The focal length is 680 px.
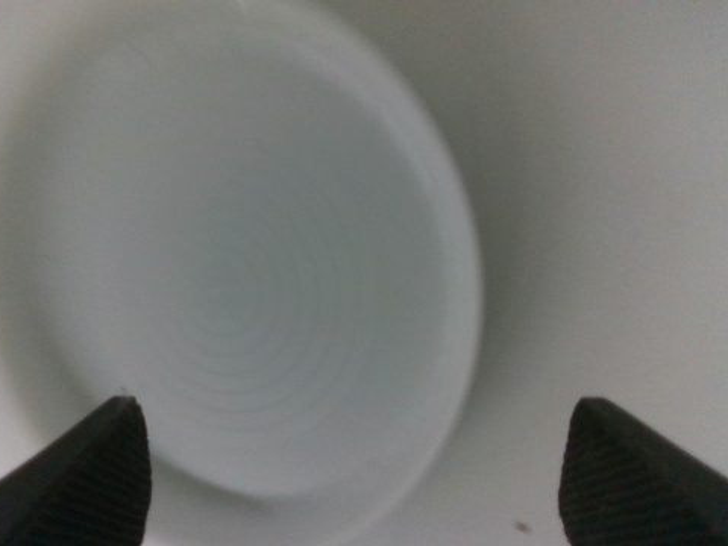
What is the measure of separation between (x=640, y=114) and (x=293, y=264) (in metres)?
0.123

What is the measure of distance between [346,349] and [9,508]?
0.170 metres

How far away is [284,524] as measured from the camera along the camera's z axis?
249 mm

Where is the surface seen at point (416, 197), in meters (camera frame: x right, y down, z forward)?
(0.018, -0.025, 0.232)

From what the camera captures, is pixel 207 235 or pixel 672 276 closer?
pixel 672 276

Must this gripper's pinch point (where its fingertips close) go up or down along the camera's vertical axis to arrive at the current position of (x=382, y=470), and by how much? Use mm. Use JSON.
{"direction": "down", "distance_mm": 39}

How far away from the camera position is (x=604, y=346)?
0.229 meters

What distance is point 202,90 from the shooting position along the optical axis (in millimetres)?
241

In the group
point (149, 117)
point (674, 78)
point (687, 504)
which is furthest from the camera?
point (149, 117)

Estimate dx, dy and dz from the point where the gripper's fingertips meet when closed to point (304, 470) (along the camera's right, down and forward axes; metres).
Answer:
(-0.021, 0.042, 0.134)

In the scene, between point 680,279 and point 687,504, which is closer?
point 687,504

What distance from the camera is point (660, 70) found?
0.712 ft

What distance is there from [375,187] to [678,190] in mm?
94

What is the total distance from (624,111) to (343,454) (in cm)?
14.8

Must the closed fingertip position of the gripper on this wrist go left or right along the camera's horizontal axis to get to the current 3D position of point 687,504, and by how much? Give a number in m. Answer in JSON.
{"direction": "right", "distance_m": 0.040}

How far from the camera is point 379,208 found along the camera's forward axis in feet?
0.772

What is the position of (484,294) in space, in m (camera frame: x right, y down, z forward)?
(0.040, 0.007, 0.233)

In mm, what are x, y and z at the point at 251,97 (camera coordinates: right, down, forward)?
(-39, -61, 238)

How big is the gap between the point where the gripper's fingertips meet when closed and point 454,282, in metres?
0.119

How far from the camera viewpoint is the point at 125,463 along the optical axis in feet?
0.350

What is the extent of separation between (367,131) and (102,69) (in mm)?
104

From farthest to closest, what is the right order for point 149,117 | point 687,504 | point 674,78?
point 149,117 > point 674,78 > point 687,504

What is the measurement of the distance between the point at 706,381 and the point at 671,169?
0.067 m

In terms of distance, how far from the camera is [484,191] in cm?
23.0

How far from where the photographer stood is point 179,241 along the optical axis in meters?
0.252

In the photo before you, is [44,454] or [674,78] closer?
[44,454]

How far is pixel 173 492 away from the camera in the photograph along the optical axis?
26.6 centimetres
